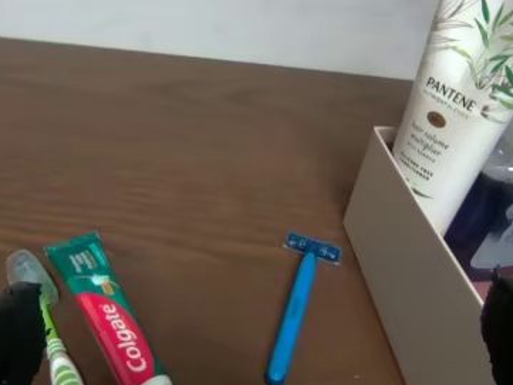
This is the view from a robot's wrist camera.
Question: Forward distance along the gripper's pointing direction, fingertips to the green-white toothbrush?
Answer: About 131 mm.

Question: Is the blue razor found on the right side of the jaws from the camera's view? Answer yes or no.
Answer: Yes.

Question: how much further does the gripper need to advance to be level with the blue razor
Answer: Approximately 197 mm.

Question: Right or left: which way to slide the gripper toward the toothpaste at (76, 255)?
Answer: Going by the photo, left.

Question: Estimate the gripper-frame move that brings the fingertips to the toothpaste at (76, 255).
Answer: Move the gripper 113 mm to the left, 121 mm down and 158 mm forward.

